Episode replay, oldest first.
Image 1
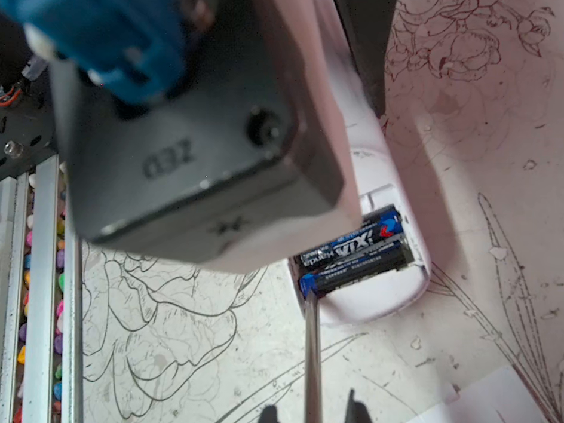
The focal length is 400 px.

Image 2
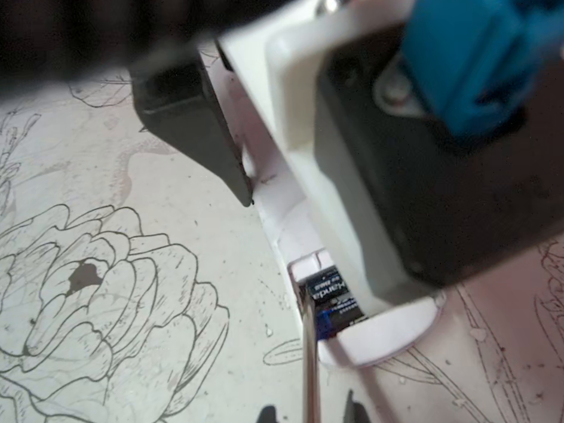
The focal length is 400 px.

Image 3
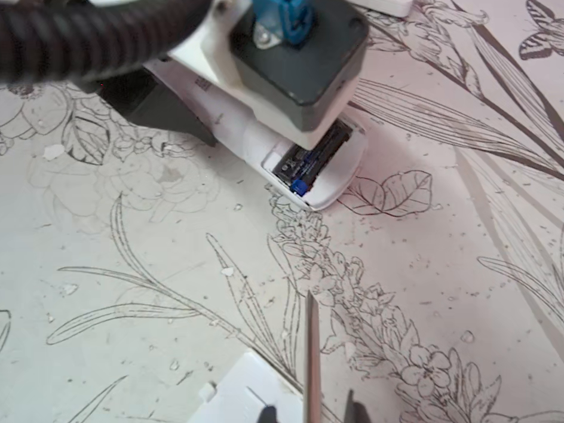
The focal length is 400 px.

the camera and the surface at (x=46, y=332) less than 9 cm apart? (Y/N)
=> N
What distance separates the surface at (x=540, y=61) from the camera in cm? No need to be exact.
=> 30 cm
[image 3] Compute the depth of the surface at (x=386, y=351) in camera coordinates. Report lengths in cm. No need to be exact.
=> 19 cm
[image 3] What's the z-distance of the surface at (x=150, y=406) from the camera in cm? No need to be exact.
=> 18 cm
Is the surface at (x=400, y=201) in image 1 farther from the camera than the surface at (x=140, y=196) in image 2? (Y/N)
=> N
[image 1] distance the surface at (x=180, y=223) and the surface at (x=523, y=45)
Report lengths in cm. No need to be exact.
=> 19 cm
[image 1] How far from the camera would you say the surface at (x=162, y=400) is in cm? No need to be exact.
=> 20 cm
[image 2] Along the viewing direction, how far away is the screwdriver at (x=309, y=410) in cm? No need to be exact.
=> 9 cm
